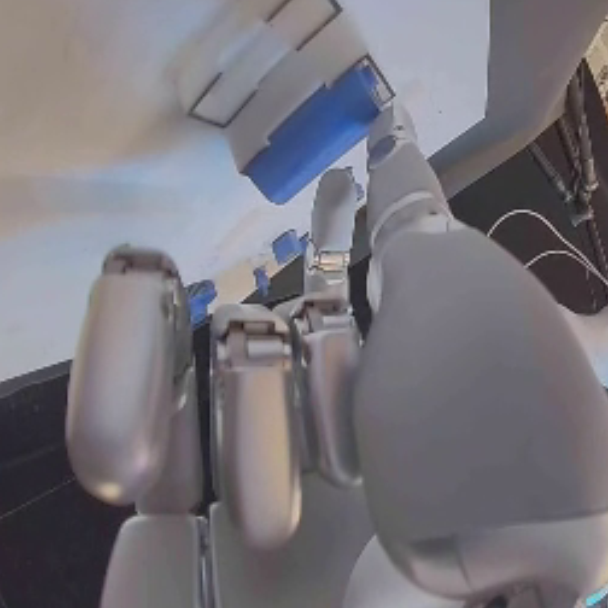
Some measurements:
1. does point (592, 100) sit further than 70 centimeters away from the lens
yes
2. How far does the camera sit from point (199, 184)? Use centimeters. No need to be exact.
16 centimeters
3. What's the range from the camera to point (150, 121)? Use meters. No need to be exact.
0.11 meters
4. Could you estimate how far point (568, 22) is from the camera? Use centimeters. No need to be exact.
15 centimeters
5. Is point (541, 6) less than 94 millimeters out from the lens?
no
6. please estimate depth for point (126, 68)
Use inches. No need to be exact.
3 inches
